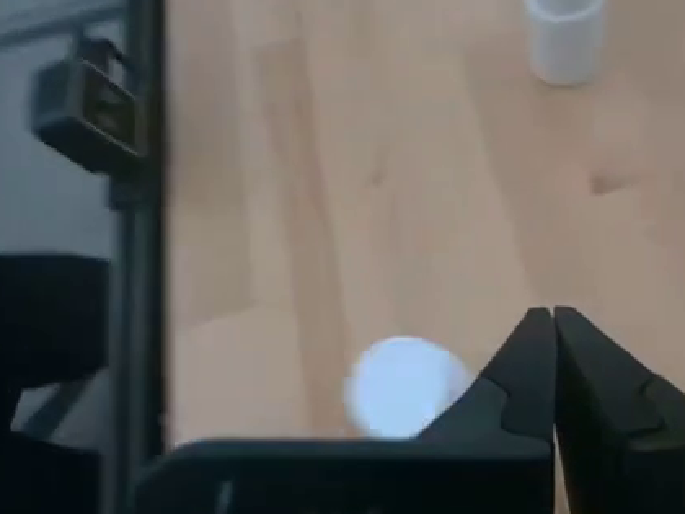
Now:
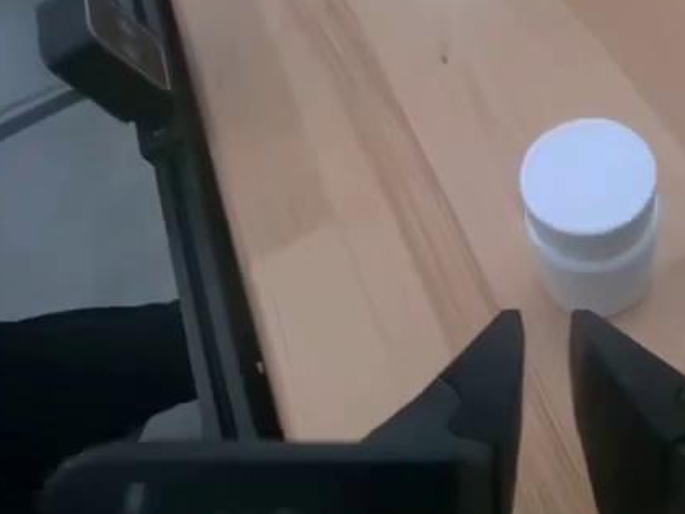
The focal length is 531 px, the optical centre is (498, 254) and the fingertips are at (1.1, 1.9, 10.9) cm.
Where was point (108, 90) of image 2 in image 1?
[83, 152]
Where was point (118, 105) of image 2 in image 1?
[90, 162]
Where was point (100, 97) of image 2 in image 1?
[75, 155]
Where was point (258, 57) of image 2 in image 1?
[225, 134]
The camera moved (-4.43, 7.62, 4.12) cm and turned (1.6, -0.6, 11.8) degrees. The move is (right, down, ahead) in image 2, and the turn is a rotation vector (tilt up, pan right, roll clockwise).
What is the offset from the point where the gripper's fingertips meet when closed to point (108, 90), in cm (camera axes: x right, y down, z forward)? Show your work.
Same point in image 1: (83, 152)
Lens distortion: small
Without the rotation = (83, 152) rotated by (-1.6, 0.6, -11.8) degrees = (83, 253)
Shift in y = 253 - 90 = 163 px
Pixels from centre = 253 - 254 = -1 px
Depth = (focal length × move down - pixels from centre × move ahead) / shift = (531 × 7.62 - (-1) × 4.12) / 163 = (4046.22 - (-4.12)) / 163 = 4050.34 / 163 = 24.8 cm
Right of the camera ≈ -18.5 cm
Down from the camera ≈ -7.8 cm
Offset = (right, down, depth) - fingertips = (-18.5, -7.8, 24.8) - (1.1, 1.9, 10.9) = (-19.6, -9.7, 13.9) cm
Between the fingers? no
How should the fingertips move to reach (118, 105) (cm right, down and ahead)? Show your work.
Same point in image 1: (90, 162)
Lens distortion: small
Without the rotation = (90, 162) rotated by (-1.6, 0.6, -11.8) degrees = (91, 262)
Shift in y = 262 - 105 = 157 px
Pixels from centre = 262 - 254 = 8 px
Depth = (focal length × move down - pixels from centre × move ahead) / shift = (531 × 7.62 - 8 × 4.12) / 157 = (4046.22 - 32.96) / 157 = 4013.26 / 157 = 25.6 cm
Right of the camera ≈ -18.6 cm
Down from the camera ≈ -7.3 cm
Offset = (right, down, depth) - fingertips = (-18.6, -7.3, 25.6) - (1.1, 1.9, 10.9) = (-19.7, -9.2, 14.7) cm
Between the fingers? no
